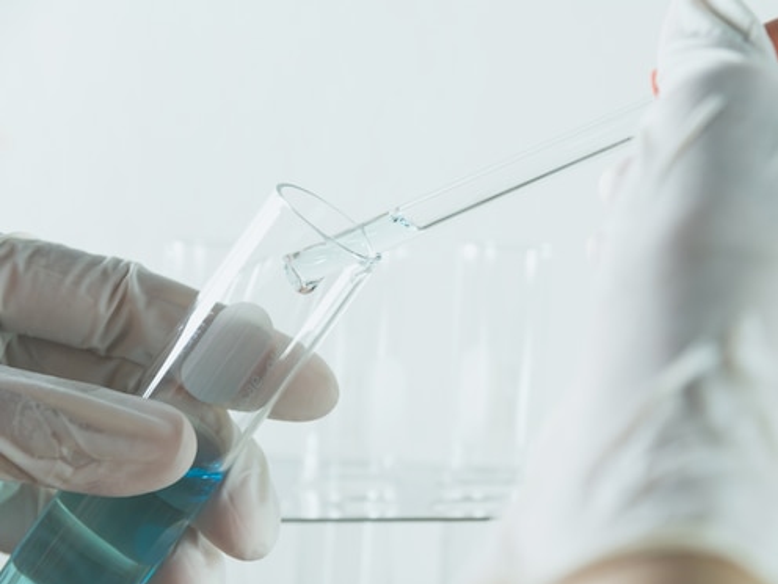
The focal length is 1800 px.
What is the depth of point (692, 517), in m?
0.234
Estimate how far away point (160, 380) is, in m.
0.340
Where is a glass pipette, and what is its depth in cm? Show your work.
Location: (472, 192)
Opposite edges: (287, 273), (648, 104)
Span in pixels = sqrt((648 - 287)^2 + (273 - 104)^2) = 399 px
Actual span ≈ 7.5 cm
Distance = focal length * actual span / span in pixels = 1800 * 7.5 / 399 = 33.8 cm
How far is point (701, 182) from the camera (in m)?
0.270
